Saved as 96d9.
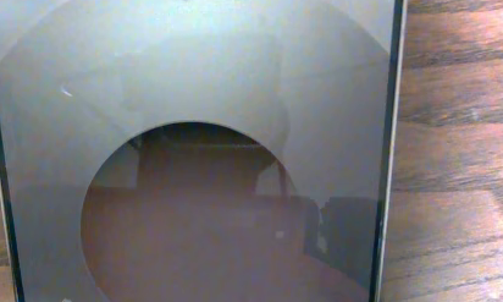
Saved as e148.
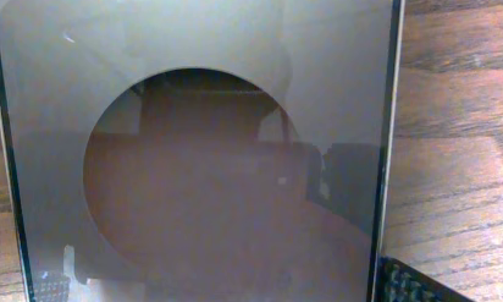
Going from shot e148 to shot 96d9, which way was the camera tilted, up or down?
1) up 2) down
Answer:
1) up
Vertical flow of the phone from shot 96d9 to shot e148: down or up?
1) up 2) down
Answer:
1) up
